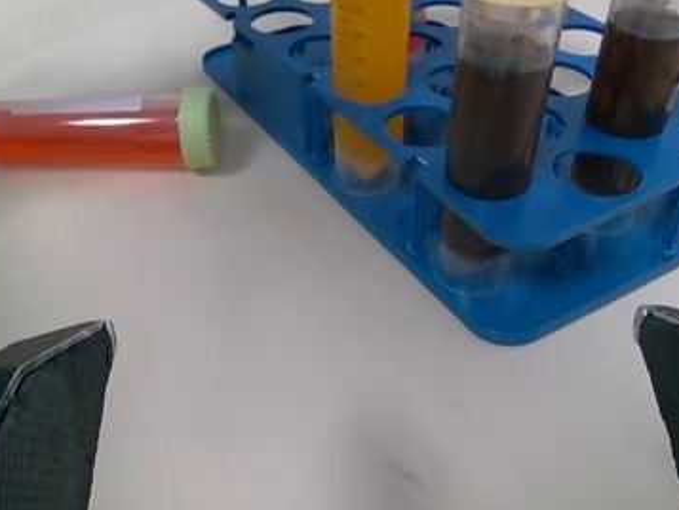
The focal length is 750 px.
Ranking the yellow tube at (373, 23) and the point at (476, 29) by depth, the farther comes out as the yellow tube at (373, 23).
Along the camera's viewing axis, the point at (14, 257) is 283 mm out.
In this photo, of the point at (442, 269) and the point at (267, 404), the one closer to the camera is the point at (267, 404).
The range from the camera to the point at (364, 136) is 292 mm.
Of the pair the point at (493, 208) and the point at (328, 229), the one farther out is the point at (328, 229).
